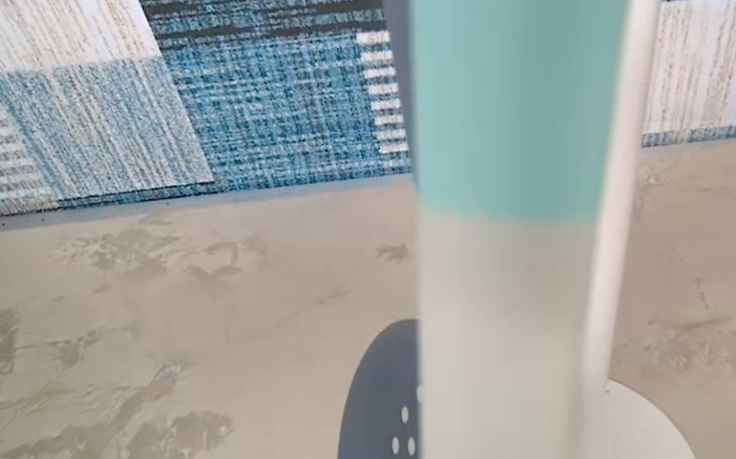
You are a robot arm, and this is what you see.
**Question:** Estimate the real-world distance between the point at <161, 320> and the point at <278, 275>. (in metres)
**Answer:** 0.082 m

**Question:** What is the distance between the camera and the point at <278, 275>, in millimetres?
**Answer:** 483 mm

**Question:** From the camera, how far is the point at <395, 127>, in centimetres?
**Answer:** 53.4 cm

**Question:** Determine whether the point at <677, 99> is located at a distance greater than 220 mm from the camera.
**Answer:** Yes

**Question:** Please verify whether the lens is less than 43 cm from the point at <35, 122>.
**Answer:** No

